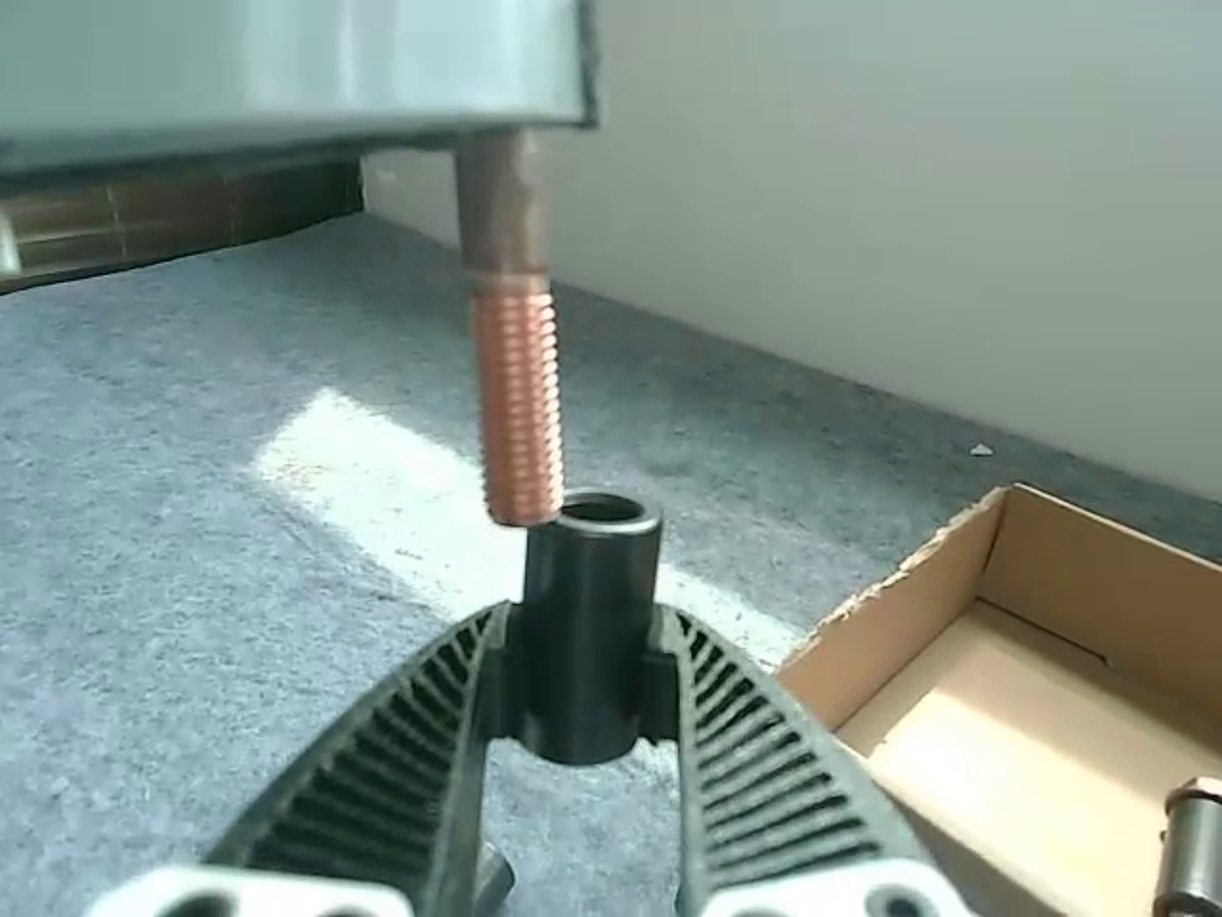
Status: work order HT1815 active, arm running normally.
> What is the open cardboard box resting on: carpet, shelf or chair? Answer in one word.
carpet
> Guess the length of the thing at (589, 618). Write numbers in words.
four centimetres
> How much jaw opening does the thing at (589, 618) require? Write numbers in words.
two centimetres
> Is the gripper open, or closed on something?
closed on a black cylinder
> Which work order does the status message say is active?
HT1815
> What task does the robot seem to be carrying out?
fitting a sleeve onto a threaded rod
